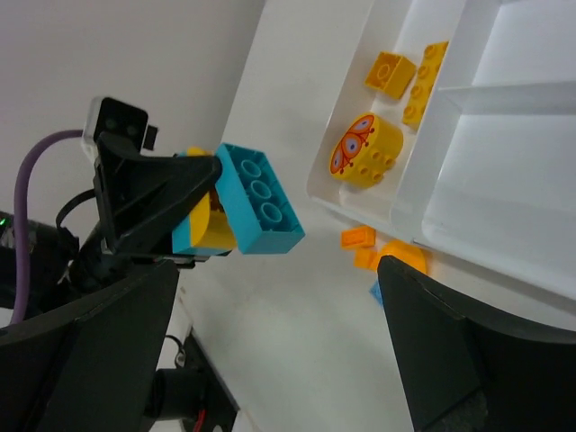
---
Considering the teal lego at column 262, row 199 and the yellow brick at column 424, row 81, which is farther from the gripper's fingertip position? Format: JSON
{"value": "yellow brick"}
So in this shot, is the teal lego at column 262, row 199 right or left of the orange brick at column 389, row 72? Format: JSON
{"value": "left"}
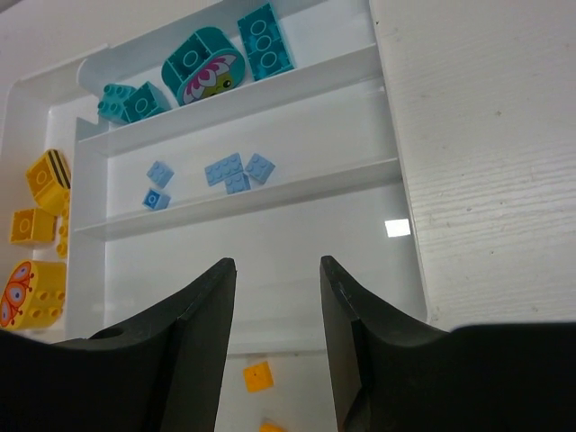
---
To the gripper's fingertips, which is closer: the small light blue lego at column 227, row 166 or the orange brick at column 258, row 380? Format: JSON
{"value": "orange brick"}
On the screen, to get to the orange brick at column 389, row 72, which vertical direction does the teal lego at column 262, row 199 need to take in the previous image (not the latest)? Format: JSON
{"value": "up"}
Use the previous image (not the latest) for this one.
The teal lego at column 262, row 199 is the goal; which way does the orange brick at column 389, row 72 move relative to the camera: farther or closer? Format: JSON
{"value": "closer"}
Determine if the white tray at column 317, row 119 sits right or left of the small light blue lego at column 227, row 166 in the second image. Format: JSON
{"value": "right"}
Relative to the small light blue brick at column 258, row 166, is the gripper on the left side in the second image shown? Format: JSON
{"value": false}
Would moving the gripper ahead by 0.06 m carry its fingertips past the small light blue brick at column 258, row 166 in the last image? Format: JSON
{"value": false}
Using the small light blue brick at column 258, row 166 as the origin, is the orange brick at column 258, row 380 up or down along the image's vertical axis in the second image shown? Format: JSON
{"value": "down"}
